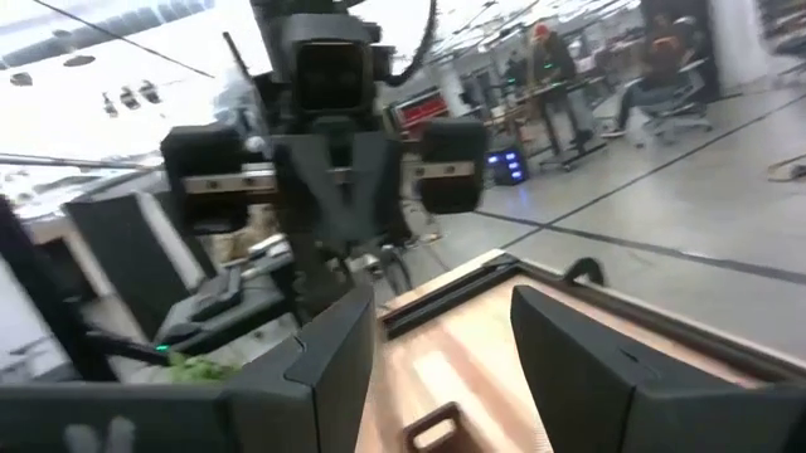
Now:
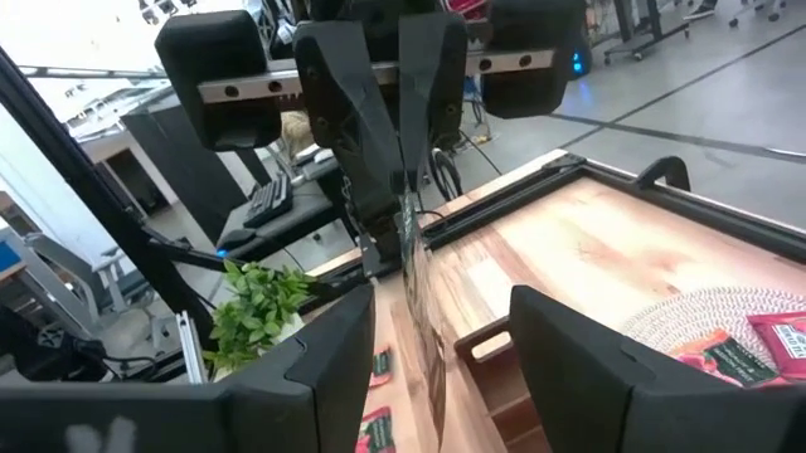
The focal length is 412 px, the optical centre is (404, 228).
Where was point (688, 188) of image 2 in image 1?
[607, 285]
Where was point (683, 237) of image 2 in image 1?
hidden
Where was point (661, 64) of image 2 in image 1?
[587, 175]
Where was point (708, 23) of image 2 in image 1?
[621, 143]
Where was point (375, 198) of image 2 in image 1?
[328, 292]
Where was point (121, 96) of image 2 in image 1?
[65, 183]
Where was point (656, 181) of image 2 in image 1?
[576, 279]
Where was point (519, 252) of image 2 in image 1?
[461, 344]
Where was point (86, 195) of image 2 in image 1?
[26, 285]
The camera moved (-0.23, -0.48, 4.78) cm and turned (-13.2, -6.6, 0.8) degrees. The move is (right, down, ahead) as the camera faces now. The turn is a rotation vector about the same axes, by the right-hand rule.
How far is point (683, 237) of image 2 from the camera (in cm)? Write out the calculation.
Match in image 1: hidden, so can't triangulate
Depth ≈ 48.5 cm
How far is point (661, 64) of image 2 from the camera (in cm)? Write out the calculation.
Match in image 1: (587, 175)
Lens distortion: small
Corrected for the turn = (587, 175) rotated by (13.2, 6.6, -0.8) degrees = (660, 63)
Shift in x = 660 - 661 = -1 px, too small to triangulate
Depth ≈ 369.2 cm
